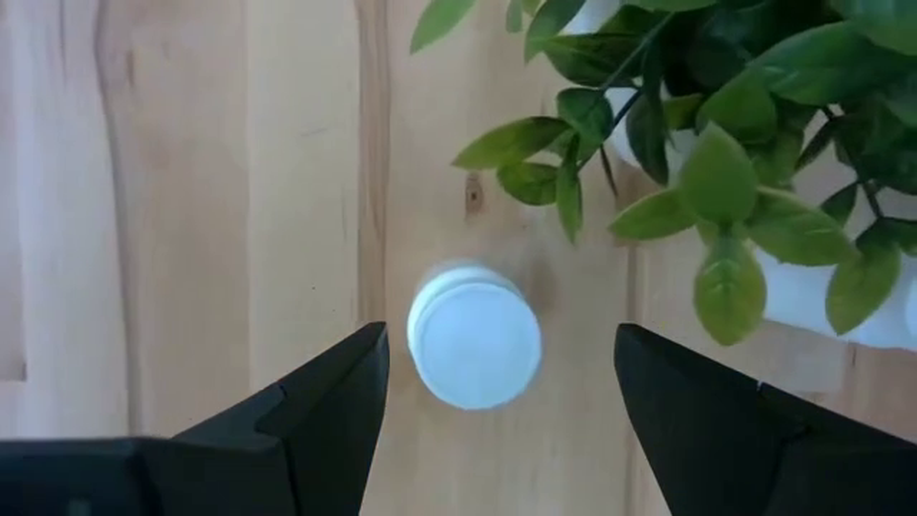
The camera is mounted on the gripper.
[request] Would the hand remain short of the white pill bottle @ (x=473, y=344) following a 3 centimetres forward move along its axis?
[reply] No.
